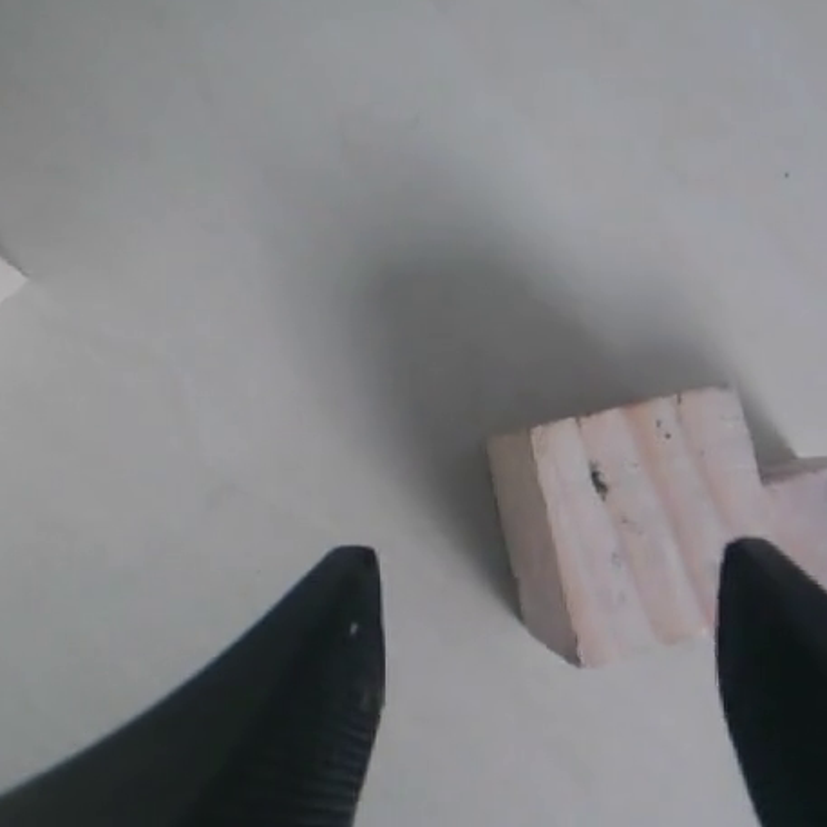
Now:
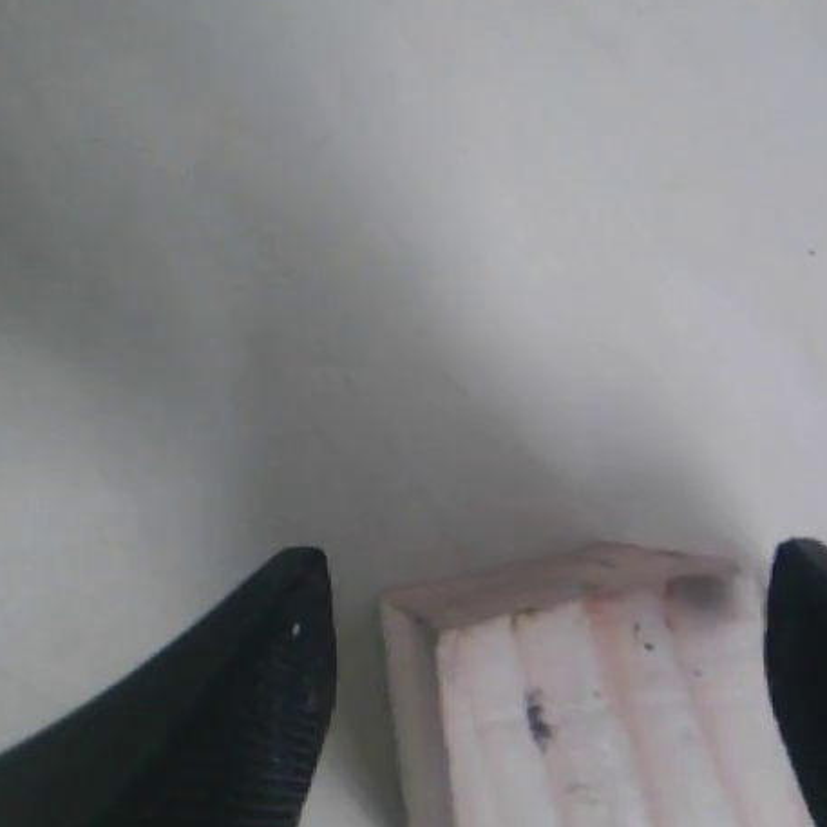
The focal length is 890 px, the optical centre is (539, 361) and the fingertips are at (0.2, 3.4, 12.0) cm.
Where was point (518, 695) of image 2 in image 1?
[584, 465]
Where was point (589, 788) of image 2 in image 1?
[635, 523]
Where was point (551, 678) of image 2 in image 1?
[605, 454]
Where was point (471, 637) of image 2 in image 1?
[551, 430]
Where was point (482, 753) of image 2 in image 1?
[565, 501]
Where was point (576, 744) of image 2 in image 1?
[624, 495]
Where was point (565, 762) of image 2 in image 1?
[618, 507]
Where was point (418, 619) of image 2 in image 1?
[515, 430]
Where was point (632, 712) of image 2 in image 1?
[660, 475]
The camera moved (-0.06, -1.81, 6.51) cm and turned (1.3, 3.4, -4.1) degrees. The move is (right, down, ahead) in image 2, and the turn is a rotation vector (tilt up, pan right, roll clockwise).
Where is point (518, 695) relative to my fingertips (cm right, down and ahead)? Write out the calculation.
Same point in image 1: (584, 465)
Lens distortion: small
With the camera's turn undone = (584, 465) rotated by (-1.3, -3.4, 4.1) degrees = (523, 486)
Shift in y = 486 - 695 = -209 px
Pixels from centre = 486 - 361 = 125 px
Depth = (focal length · move down - pixels from centre · move ahead) / shift = (890 · (-1.81) - 125 · 6.51) / (-209) = (-1610.9 - 813.75) / (-209) = -2424.65 / (-209) = 11.6 cm
Right of the camera = (x - centre x) · depth / focal length = (518 - 539) · 11.6 / 890 = -0.3 cm
Down from the camera = (y - centre y) · depth / focal length = (695 - 361) · 11.6 / 890 = 4.4 cm
Offset = (right, down, depth) - fingertips = (-0.3, 4.4, 11.6) - (0.2, 3.4, 12.0) = (-0.5, 1.0, -0.4) cm
Between the fingers? yes
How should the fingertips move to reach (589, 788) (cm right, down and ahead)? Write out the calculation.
Same point in image 1: (635, 523)
Lens distortion: small
With the camera's turn undone = (635, 523) rotated by (-1.3, -3.4, 4.1) degrees = (570, 548)
Shift in y = 548 - 788 = -240 px
Pixels from centre = 548 - 361 = 187 px
Depth = (focal length · move down - pixels from centre · move ahead) / shift = (890 · (-1.81) - 187 · 6.51) / (-240) = (-1610.9 - 1217.37) / (-240) = -2828.27 / (-240) = 11.8 cm
Right of the camera = (x - centre x) · depth / focal length = (589 - 539) · 11.8 / 890 = 0.7 cm
Down from the camera = (y - centre y) · depth / focal length = (788 - 361) · 11.8 / 890 = 5.7 cm
Offset = (right, down, depth) - fingertips = (0.7, 5.7, 11.8) - (0.2, 3.4, 12.0) = (0.5, 2.3, -0.2) cm
Between the fingers? no
